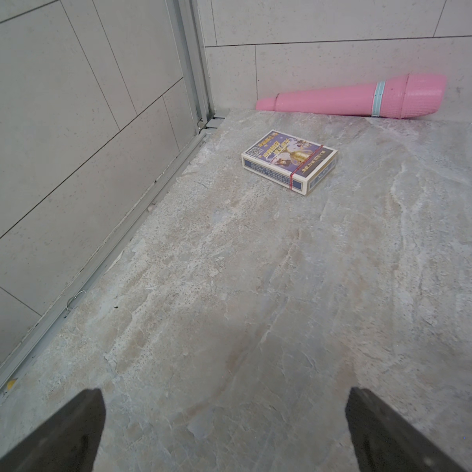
[request] Is the card box located at (289, 161) less than 40 cm from where the fingers end? Answer yes or no.
[reply] yes
[request] Figure out the distance from the fingertips to the pink toy microphone located at (362, 97). No need to be exact.
[reply] 36 cm
